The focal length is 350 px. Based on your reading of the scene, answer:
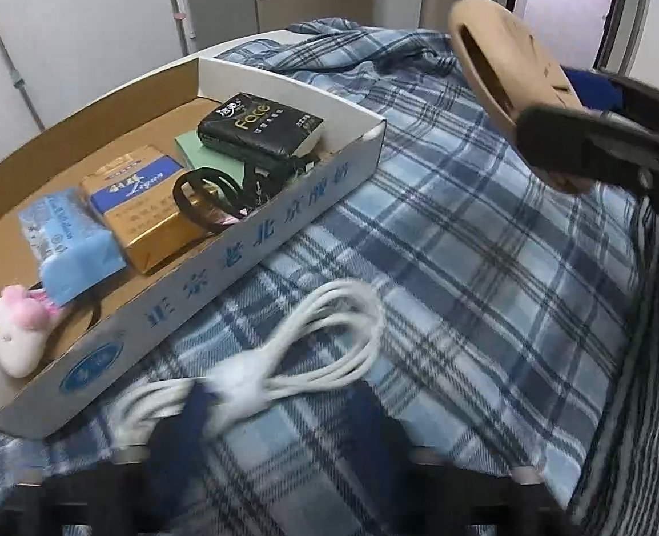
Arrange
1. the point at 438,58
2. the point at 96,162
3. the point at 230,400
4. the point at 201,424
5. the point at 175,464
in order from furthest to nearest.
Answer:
the point at 438,58, the point at 96,162, the point at 230,400, the point at 201,424, the point at 175,464

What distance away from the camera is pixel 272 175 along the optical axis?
6.63 inches

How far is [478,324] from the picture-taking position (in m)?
0.158

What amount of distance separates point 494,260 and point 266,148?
0.141 metres

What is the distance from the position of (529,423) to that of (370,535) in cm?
8.5

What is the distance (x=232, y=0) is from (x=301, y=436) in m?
1.220

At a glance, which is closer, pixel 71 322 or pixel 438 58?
pixel 71 322

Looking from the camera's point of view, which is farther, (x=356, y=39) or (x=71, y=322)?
(x=356, y=39)

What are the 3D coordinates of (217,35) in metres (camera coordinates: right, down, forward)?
(-0.368, -0.866, 1.033)

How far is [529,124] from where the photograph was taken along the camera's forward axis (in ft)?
0.264

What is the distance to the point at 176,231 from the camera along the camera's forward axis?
6.02 inches

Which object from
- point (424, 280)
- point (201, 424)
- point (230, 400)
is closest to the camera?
point (201, 424)

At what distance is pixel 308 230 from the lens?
0.182 metres

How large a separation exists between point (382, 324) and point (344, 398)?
0.036 m

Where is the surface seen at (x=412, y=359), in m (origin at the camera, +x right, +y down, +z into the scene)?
(0.036, 0.038, 0.145)

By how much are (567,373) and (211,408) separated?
0.170 metres

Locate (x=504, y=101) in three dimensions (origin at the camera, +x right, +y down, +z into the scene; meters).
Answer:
(0.053, -0.049, 0.086)

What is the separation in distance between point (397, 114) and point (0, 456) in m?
0.350

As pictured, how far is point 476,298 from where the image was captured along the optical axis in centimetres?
16.8

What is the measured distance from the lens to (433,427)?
0.127m

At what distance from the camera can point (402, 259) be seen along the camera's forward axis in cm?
17.9

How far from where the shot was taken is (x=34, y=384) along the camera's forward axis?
81 mm
